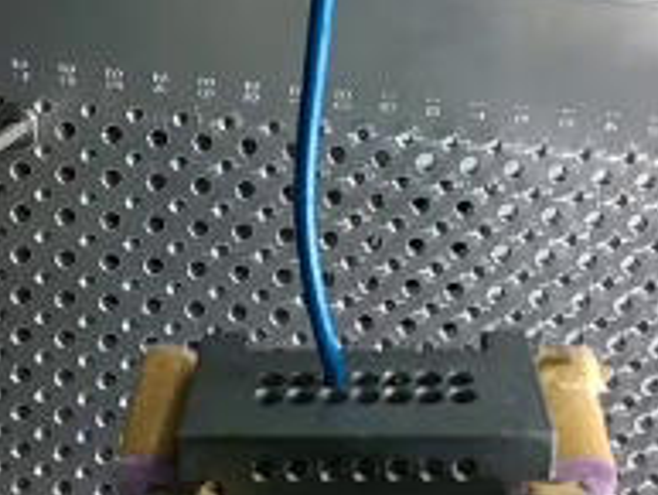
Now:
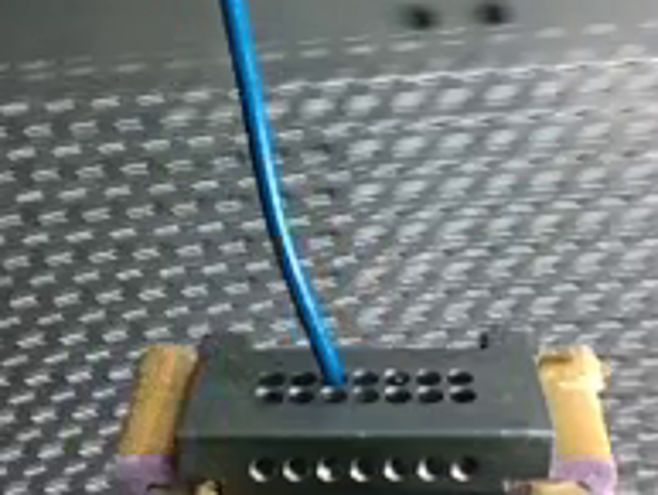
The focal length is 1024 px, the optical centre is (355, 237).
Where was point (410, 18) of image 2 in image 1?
out of view
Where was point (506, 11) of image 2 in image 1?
out of view
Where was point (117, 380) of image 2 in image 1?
hidden
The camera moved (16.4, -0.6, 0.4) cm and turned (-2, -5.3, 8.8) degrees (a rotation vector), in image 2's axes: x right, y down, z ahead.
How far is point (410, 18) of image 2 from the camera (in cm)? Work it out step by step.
Same point in image 1: out of view, so can't triangulate
Depth by eye ≈ 43.0 cm
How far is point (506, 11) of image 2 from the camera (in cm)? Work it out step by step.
Same point in image 1: out of view, so can't triangulate
Depth by eye ≈ 42.8 cm
